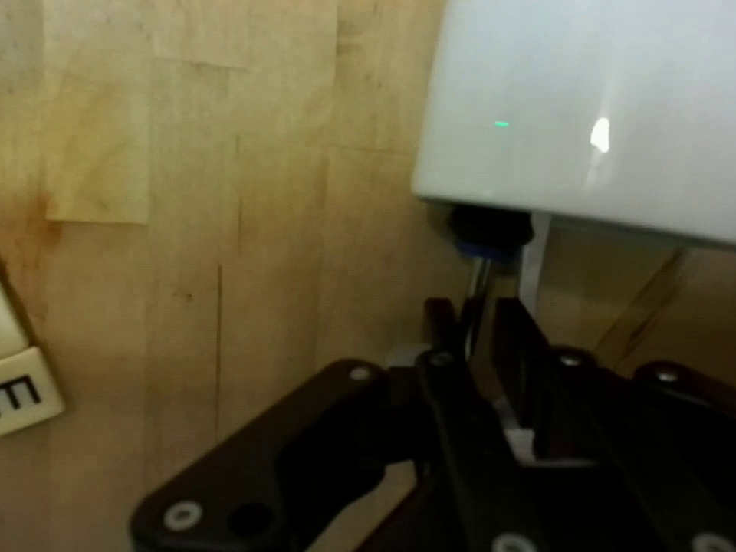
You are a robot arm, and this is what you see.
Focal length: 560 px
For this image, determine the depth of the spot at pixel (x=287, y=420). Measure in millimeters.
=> approximately 104 millimeters
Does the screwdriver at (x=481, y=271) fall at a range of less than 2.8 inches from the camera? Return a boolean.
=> false
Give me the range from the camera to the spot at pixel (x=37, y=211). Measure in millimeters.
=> approximately 136 millimeters
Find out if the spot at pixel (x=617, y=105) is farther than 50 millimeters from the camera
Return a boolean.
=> true
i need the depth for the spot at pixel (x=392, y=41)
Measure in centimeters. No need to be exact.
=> approximately 16 centimeters
